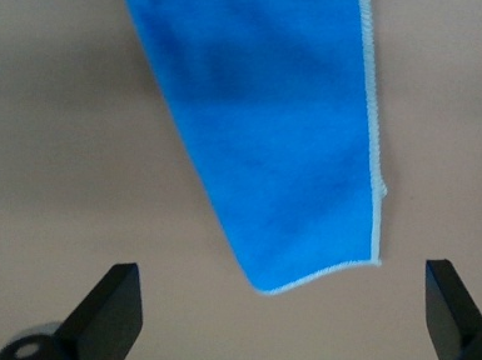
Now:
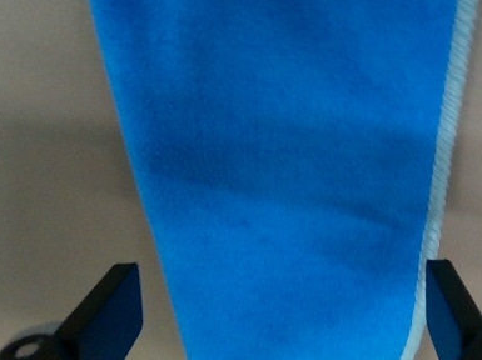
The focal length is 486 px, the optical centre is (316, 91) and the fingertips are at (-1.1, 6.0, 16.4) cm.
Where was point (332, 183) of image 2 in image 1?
[308, 127]
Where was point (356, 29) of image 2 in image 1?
[305, 33]
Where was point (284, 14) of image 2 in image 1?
[262, 32]
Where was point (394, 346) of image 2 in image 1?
[365, 221]
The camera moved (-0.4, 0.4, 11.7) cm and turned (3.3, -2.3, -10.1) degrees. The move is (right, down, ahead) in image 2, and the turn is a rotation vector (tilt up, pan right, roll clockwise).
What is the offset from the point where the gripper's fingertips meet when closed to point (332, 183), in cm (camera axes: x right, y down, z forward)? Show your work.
Match in image 1: (308, 127)
Lens distortion: small
With the camera's turn undone = (308, 127) rotated by (-3.3, 2.3, 10.1) degrees = (319, 155)
Disparity in y = 155 - 183 = -28 px
Pixels from centre = 155 - 91 = 64 px
Depth = (focal length × move down - pixels from centre × move ahead) / disparity = (486 × 0.4 - 64 × 11.7) / (-28) = (194.4 - 748.8) / (-28) = -554.4 / (-28) = 19.8 cm
Right of the camera = (x - centre x) × depth / focal length = (332 - 316) × 19.8 / 486 = 0.7 cm
Down from the camera = (y - centre y) × depth / focal length = (183 - 91) × 19.8 / 486 = 3.7 cm
Offset = (right, down, depth) - fingertips = (0.7, 3.7, 19.8) - (-1.1, 6.0, 16.4) = (1.8, -2.3, 3.4) cm
Between the fingers? no
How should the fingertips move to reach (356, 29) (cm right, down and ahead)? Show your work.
Match in image 1: (305, 33)
Lens distortion: small
With the camera's turn undone = (305, 33) rotated by (-3.3, 2.3, 10.1) degrees = (332, 62)
Disparity in y = 62 - 29 = 33 px
Pixels from centre = 62 - 91 = -29 px
Depth = (focal length × move down - pixels from centre × move ahead) / disparity = (486 × 0.4 - (-29) × 11.7) / 33 = (194.4 - (-339.3)) / 33 = 533.7 / 33 = 16.2 cm
Right of the camera = (x - centre x) × depth / focal length = (356 - 316) × 16.2 / 486 = 1.3 cm
Down from the camera = (y - centre y) × depth / focal length = (29 - 91) × 16.2 / 486 = -2.1 cm
Offset = (right, down, depth) - fingertips = (1.3, -2.1, 16.2) - (-1.1, 6.0, 16.4) = (2.4, -8.1, -0.2) cm
Between the fingers? no
